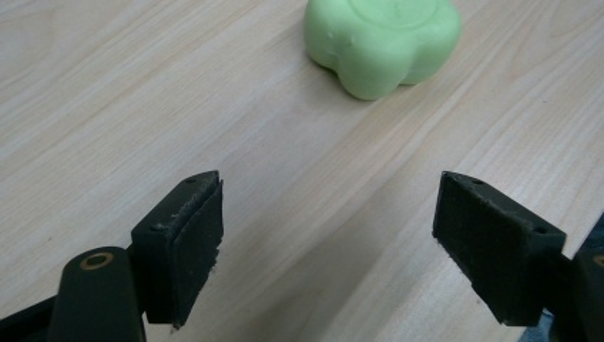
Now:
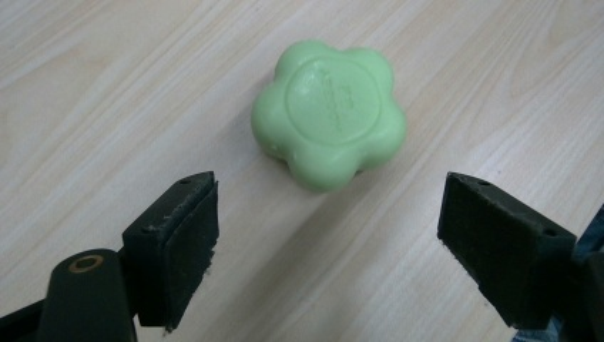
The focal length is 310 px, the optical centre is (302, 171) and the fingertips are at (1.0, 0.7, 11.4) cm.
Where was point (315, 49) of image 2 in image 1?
out of view
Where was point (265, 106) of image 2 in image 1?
out of view
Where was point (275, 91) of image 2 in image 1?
out of view
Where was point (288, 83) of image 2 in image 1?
out of view
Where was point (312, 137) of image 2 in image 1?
[372, 20]
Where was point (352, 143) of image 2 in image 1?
[411, 29]
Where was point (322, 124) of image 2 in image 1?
[381, 10]
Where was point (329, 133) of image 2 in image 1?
[389, 17]
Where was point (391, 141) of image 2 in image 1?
[446, 37]
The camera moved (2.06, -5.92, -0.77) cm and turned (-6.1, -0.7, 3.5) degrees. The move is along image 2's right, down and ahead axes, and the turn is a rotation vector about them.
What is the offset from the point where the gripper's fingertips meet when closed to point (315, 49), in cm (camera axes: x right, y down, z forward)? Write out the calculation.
Match in image 1: out of view, so can't triangulate
Estimated depth ~ 12.9 cm
Right of the camera = (x - centre x) * depth / focal length = (315 - 302) * 12.9 / 310 = 0.5 cm
Down from the camera = (y - centre y) * depth / focal length = (49 - 171) * 12.9 / 310 = -5.1 cm
Offset = (right, down, depth) - fingertips = (0.5, -5.1, 12.9) - (1.0, 0.7, 11.4) = (-0.5, -5.8, 1.5) cm
Between the fingers? no
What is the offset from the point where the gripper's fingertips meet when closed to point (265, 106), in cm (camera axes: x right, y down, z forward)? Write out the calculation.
Match in image 1: out of view, so can't triangulate
Estimated depth ~ 12.4 cm
Right of the camera = (x - centre x) * depth / focal length = (265 - 302) * 12.4 / 310 = -1.5 cm
Down from the camera = (y - centre y) * depth / focal length = (106 - 171) * 12.4 / 310 = -2.6 cm
Offset = (right, down, depth) - fingertips = (-1.5, -2.6, 12.4) - (1.0, 0.7, 11.4) = (-2.5, -3.3, 1.0) cm
Between the fingers? no
